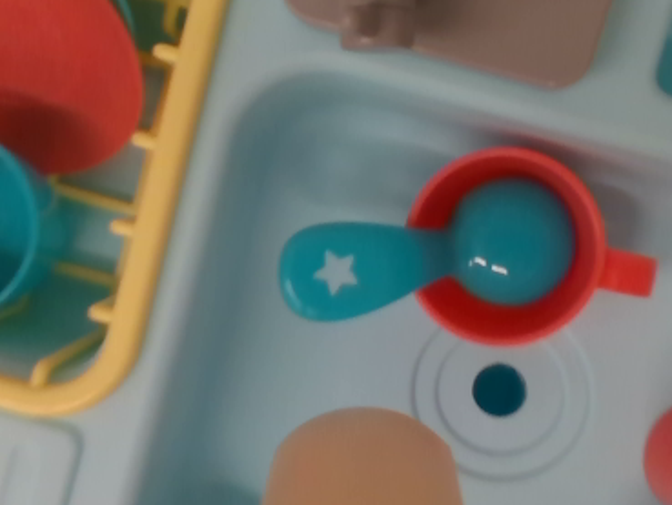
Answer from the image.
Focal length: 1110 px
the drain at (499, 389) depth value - 371 millimetres
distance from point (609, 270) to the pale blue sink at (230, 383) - 130 millimetres
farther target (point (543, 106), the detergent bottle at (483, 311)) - can't see any detergent bottle
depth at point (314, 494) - 151 millimetres
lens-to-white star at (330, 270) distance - 311 millimetres
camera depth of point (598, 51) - 299 millimetres
